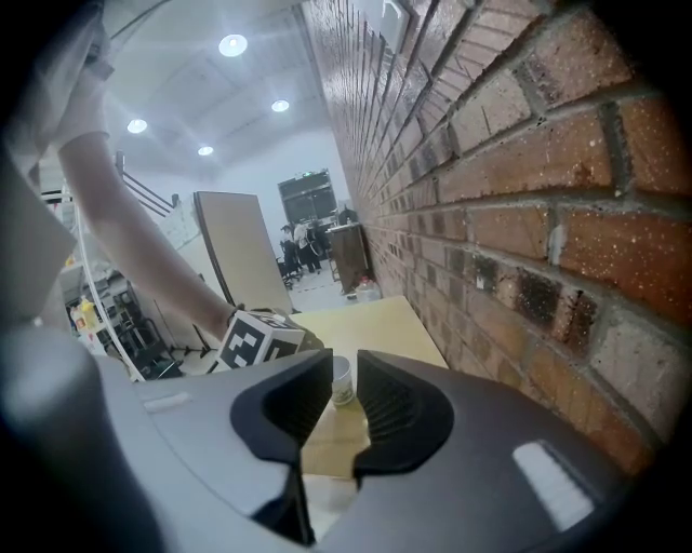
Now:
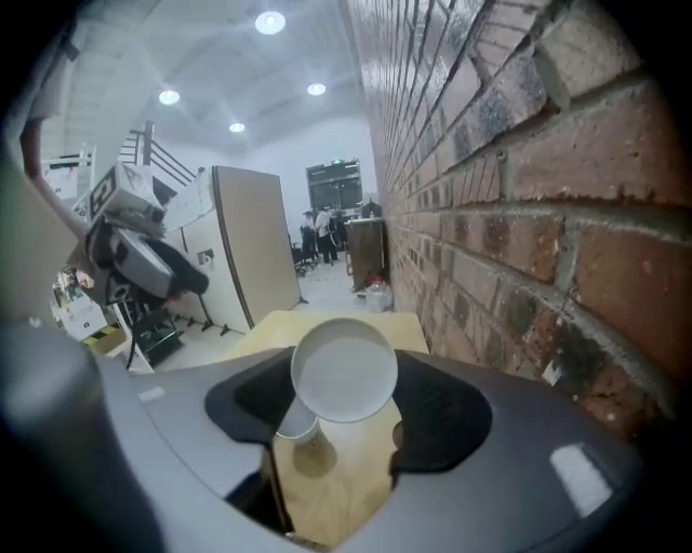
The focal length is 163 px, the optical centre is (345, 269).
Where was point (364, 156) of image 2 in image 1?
[333, 165]
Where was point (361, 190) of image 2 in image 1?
[334, 198]
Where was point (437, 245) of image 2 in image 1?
[409, 237]
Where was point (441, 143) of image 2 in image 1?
[402, 167]
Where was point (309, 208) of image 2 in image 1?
[286, 223]
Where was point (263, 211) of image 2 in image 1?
[246, 230]
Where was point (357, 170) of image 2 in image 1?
[327, 179]
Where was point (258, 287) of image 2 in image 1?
[252, 305]
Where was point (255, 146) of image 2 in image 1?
[225, 167]
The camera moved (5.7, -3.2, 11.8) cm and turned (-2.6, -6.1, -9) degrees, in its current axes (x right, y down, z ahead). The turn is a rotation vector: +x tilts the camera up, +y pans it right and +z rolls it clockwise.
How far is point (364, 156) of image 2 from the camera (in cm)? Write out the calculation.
Same point in image 1: (333, 165)
Lens distortion: too large to triangulate
Depth by eye ~ 442.8 cm
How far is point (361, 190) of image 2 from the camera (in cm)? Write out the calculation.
Same point in image 1: (334, 198)
Lens distortion: small
Without the rotation = (334, 198) rotated by (2.6, 6.1, 9) degrees = (363, 189)
Shift in x = 363 - 361 = 2 px, too small to triangulate
Depth by eye ~ 481.1 cm
